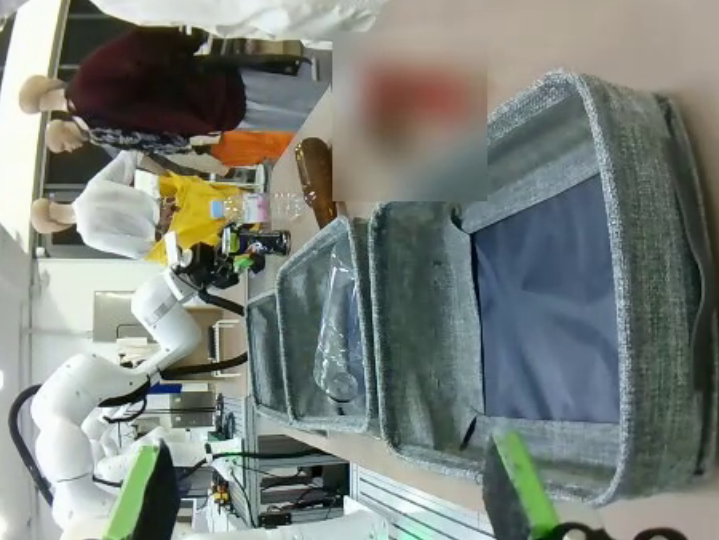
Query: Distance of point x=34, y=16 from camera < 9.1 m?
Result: Yep
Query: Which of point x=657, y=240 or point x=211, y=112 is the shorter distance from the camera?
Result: Point x=657, y=240
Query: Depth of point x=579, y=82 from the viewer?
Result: About 0.27 m
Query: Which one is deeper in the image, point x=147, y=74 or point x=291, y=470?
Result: Point x=291, y=470
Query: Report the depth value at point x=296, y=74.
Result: About 2.38 m
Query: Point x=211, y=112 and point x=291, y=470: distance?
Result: About 1.55 m
